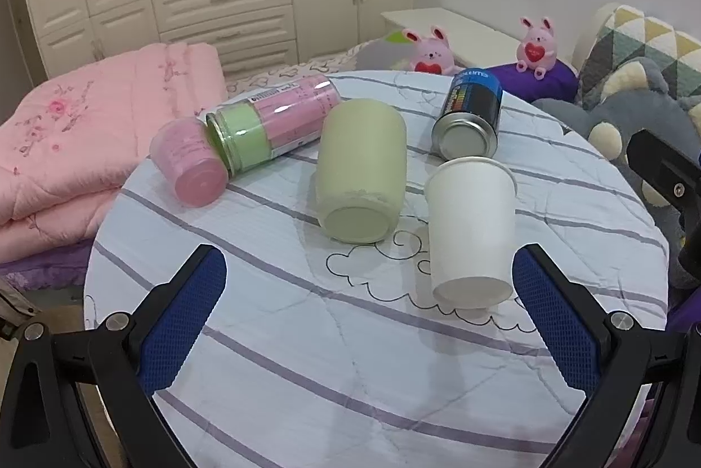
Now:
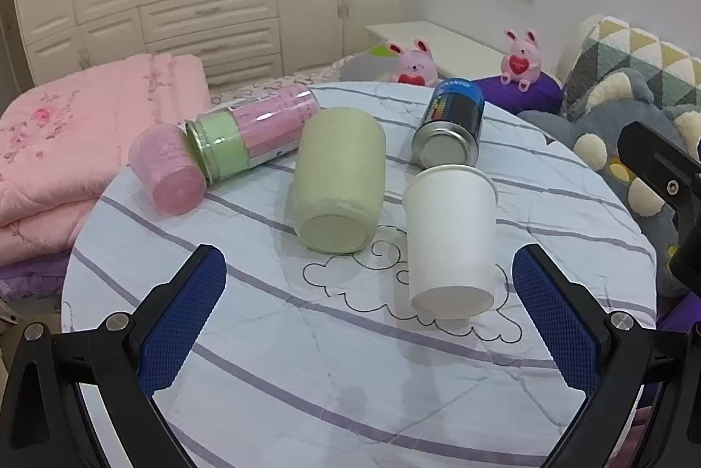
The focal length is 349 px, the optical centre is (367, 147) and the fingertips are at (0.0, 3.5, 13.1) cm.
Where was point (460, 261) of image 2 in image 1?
[479, 252]
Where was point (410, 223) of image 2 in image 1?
[432, 214]
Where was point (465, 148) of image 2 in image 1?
[484, 138]
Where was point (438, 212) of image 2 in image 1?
[459, 203]
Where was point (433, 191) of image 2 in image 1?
[454, 183]
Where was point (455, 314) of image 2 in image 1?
[475, 304]
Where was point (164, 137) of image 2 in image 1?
[186, 131]
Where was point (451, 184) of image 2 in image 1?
[471, 175]
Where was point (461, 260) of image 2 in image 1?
[480, 251]
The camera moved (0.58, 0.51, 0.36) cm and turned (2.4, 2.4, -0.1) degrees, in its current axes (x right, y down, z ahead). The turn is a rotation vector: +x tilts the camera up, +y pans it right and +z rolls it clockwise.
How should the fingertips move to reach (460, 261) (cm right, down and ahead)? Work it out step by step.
In image 1: (479, 252)
Lens distortion: small
With the camera's turn undone = (479, 252) rotated by (-2.4, -2.4, 0.1) degrees = (464, 267)
Disparity in y = 267 − 261 = 6 px, too small to triangulate
Estimated depth ≈ 18.6 cm
Right of the camera ≈ 5.3 cm
Down from the camera ≈ 6.4 cm
From the fingertips = (right, down, depth) − fingertips = (5.3, 6.4, 18.6) − (0.0, 3.5, 13.1) = (5.3, 2.9, 5.5) cm
If I closed now, would that point be between the fingertips? no
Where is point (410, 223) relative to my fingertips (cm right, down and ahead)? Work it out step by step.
In image 1: (432, 214)
Lens distortion: small
With the camera's turn undone = (432, 214) rotated by (-2.4, -2.4, 0.1) degrees = (417, 229)
Disparity in x = 417 − 410 = 7 px, too small to triangulate
Estimated depth ≈ 22.0 cm
Right of the camera = (x − centre x) × depth / focal length = (410 − 367) × 22.0 / 349 = 2.7 cm
Down from the camera = (y − centre y) × depth / focal length = (223 − 147) × 22.0 / 349 = 4.8 cm
From the fingertips = (right, down, depth) − fingertips = (2.7, 4.8, 22.0) − (0.0, 3.5, 13.1) = (2.7, 1.3, 8.9) cm
If I closed now, would that point be between the fingertips? no
